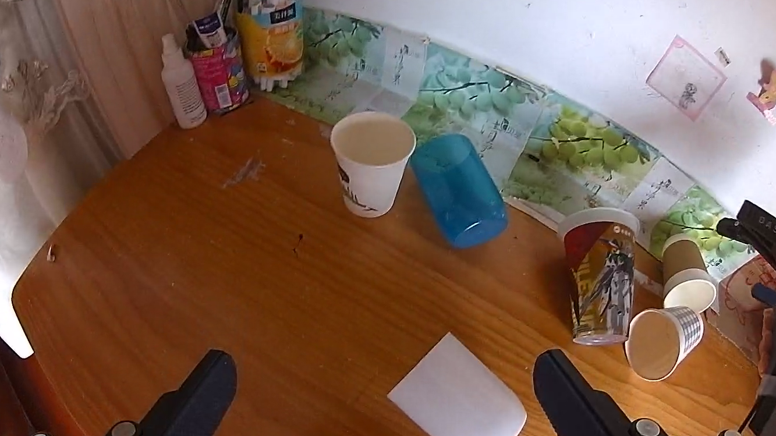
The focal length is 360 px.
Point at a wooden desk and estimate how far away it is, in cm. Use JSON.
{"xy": [265, 281], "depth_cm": 31.0}
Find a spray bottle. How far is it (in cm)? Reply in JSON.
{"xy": [180, 83], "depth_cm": 34.9}
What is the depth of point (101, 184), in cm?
35.3
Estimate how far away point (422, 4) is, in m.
0.34
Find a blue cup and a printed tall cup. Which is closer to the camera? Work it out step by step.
Blue cup: at (457, 191), depth ≈ 31.7 cm
Printed tall cup: at (602, 278), depth ≈ 26.7 cm
Comparison: 26.7 < 31.7
Closer to the camera: printed tall cup
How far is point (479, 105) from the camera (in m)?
0.41
